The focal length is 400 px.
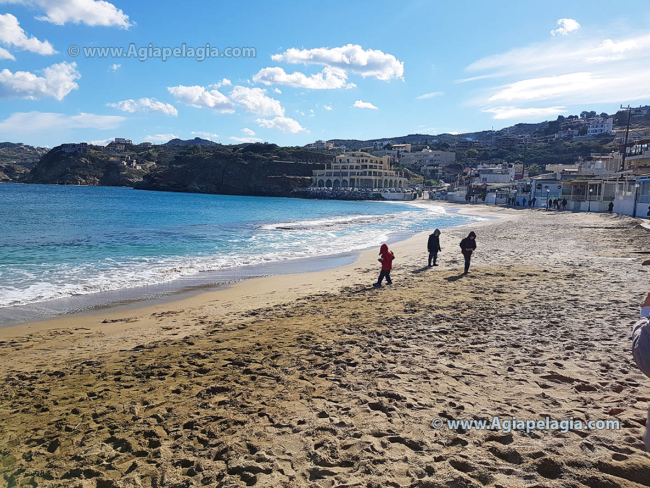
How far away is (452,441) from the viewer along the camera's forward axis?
3.34 metres

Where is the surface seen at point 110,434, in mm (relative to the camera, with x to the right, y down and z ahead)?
(-1929, 1712, 3596)

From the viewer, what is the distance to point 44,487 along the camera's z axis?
296cm

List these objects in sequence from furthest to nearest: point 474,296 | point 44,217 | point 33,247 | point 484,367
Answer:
point 44,217, point 33,247, point 474,296, point 484,367

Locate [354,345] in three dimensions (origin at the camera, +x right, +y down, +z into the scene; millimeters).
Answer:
(412, 1421, 5605)

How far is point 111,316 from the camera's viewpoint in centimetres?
825

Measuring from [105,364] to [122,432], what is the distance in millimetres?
2008

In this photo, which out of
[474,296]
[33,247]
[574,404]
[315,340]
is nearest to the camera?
[574,404]

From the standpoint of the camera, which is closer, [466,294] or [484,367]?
[484,367]

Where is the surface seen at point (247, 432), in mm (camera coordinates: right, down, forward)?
(-686, 1677, 3555)

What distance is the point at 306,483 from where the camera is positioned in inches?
115

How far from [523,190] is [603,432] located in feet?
229

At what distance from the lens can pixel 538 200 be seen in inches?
2088

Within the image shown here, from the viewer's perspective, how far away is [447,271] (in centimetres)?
1156

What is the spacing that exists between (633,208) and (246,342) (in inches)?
1239

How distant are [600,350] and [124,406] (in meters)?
5.62

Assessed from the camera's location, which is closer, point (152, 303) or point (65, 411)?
point (65, 411)

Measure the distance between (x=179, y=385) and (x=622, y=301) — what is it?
7.40 m

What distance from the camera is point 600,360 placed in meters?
4.75

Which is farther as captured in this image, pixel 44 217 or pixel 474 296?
pixel 44 217

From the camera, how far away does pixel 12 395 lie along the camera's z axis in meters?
4.47

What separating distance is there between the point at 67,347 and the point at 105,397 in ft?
8.62

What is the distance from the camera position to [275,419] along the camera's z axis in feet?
12.3
